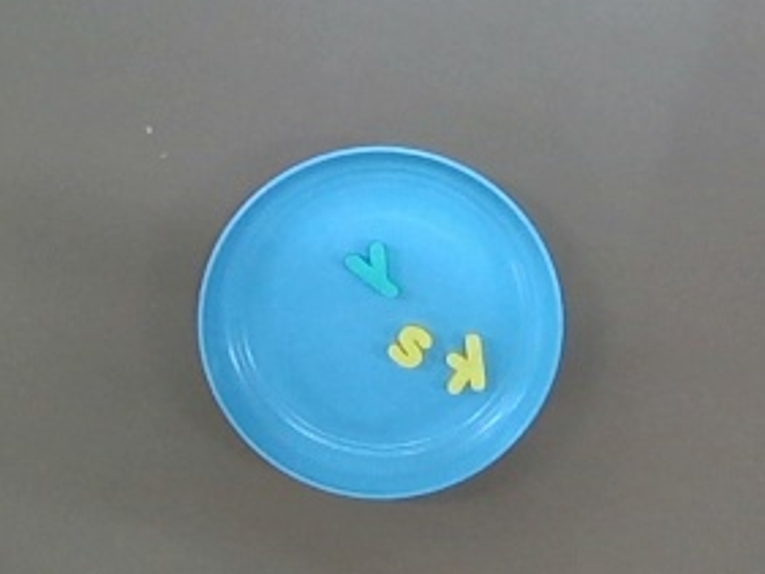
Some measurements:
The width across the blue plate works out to 0.198 meters.
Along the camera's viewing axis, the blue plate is 0.595 meters out.
